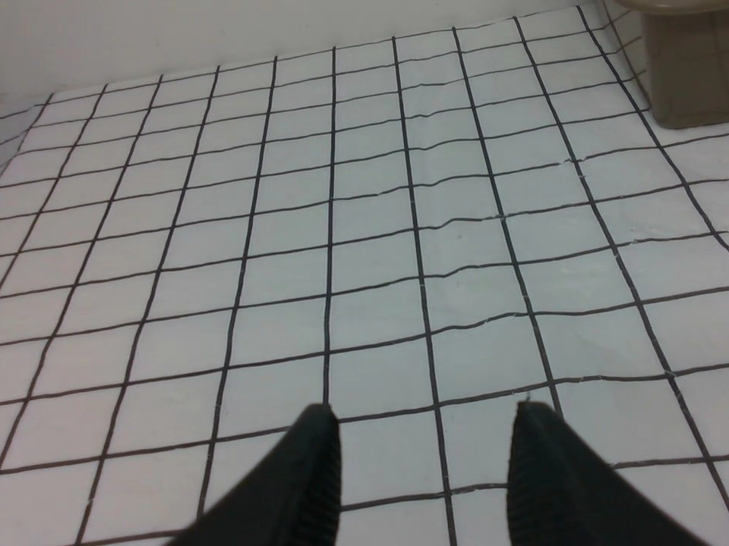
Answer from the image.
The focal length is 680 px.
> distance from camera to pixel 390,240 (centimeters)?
36.8cm
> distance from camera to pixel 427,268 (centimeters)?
34.5cm
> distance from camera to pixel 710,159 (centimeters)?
36.5cm
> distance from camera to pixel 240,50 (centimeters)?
56.4cm
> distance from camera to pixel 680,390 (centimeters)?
26.3cm
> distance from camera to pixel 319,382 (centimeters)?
30.3cm
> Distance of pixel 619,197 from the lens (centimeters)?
35.7cm
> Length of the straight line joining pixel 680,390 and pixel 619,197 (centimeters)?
12.8cm
